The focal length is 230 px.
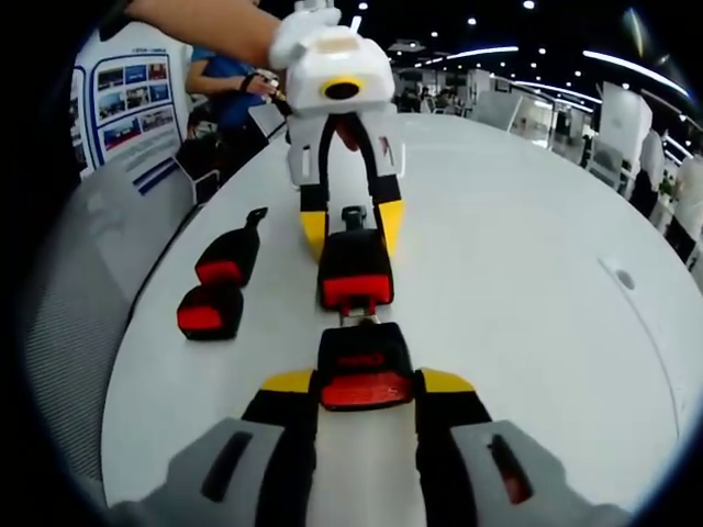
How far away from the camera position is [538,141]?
3.506 metres

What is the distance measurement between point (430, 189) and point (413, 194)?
0.035 m

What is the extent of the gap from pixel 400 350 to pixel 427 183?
286 mm

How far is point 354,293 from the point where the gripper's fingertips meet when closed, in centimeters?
5.3

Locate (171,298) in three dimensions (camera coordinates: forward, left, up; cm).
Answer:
(18.8, 20.4, -3.2)

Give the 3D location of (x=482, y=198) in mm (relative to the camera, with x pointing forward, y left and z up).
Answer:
(290, -176, 101)

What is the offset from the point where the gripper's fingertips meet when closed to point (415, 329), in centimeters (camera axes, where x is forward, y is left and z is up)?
(2.5, -3.3, 2.0)

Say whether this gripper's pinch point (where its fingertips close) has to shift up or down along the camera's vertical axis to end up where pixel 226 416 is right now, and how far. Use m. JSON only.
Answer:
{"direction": "down", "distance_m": 0.032}

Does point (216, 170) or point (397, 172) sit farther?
point (216, 170)

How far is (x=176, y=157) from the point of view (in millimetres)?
1273

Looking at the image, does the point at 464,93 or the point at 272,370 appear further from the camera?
the point at 464,93

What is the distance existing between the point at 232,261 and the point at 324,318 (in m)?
0.093

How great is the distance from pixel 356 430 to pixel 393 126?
0.708 feet

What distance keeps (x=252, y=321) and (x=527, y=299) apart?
225mm

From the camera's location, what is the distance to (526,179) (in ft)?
1.180

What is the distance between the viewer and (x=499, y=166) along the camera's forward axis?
41.0 centimetres

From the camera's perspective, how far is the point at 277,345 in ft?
0.486

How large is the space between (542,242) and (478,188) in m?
0.146

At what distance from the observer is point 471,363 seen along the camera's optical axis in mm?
126

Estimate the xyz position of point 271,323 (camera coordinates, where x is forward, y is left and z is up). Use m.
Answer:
(0.162, 0.067, -0.041)

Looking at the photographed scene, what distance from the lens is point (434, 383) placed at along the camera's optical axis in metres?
0.089

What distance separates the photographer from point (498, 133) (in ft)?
2.687

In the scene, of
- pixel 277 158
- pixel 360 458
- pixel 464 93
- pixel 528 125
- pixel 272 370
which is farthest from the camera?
pixel 464 93

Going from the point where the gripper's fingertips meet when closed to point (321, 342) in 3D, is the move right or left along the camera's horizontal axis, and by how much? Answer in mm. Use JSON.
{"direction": "left", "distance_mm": 26}

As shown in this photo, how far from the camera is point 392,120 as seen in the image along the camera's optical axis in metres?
0.162

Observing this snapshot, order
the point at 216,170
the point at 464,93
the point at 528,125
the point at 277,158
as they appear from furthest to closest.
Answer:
the point at 464,93 → the point at 528,125 → the point at 216,170 → the point at 277,158
